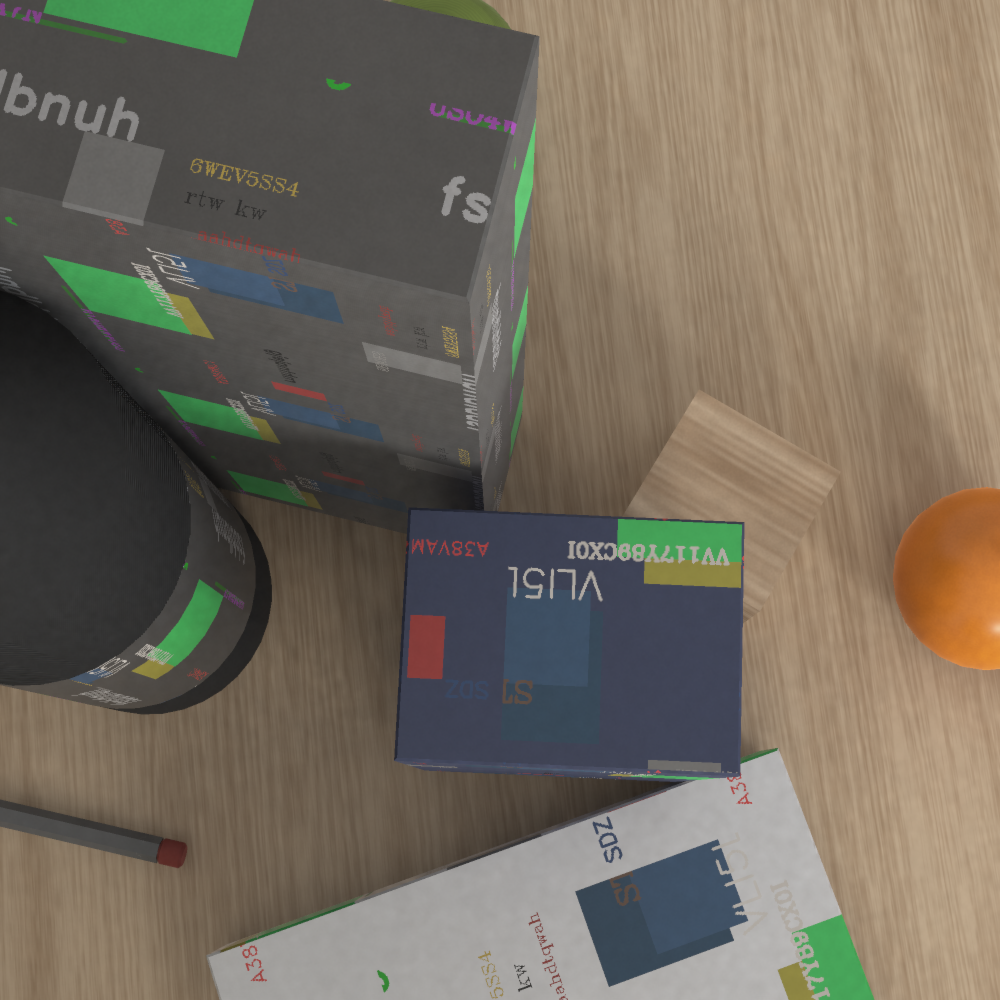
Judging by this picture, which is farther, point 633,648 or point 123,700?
point 123,700

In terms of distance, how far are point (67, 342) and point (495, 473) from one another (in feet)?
0.599

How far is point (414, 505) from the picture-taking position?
52.2 cm

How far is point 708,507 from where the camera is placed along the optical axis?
536mm

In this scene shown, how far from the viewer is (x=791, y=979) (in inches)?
20.49

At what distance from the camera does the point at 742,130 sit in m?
0.620

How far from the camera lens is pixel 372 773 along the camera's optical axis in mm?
575

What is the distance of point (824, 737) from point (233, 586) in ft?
0.732

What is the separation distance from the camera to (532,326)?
23.83 inches

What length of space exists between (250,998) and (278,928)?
0.96 inches

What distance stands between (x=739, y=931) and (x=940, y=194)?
0.957ft

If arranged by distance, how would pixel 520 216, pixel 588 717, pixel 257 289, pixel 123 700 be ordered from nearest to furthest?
pixel 257 289 → pixel 520 216 → pixel 588 717 → pixel 123 700

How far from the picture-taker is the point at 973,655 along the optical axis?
540 mm

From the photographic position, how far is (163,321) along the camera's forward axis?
1.181ft

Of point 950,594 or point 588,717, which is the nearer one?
point 588,717

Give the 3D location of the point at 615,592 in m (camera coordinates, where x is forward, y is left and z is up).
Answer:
(0.420, -0.031, -0.025)

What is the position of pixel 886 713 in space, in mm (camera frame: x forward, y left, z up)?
(578, -141, -78)
